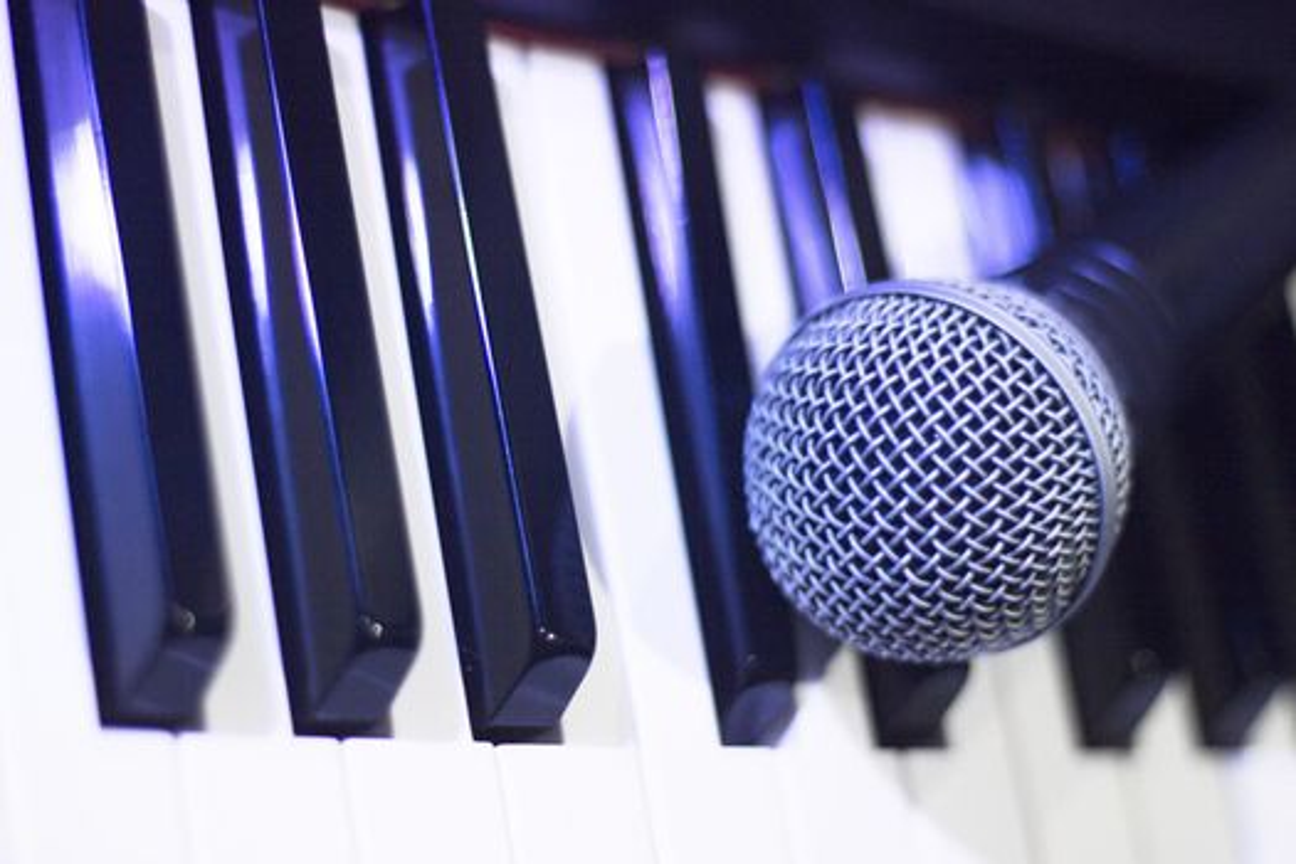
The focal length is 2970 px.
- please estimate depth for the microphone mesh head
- Approximately 36.7 cm
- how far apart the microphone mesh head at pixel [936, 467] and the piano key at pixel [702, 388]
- Approximately 4.9 cm
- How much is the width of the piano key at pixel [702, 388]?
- Approximately 1.2 cm
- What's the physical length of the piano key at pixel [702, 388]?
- Approximately 9.5 cm
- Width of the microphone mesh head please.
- Approximately 4.9 cm
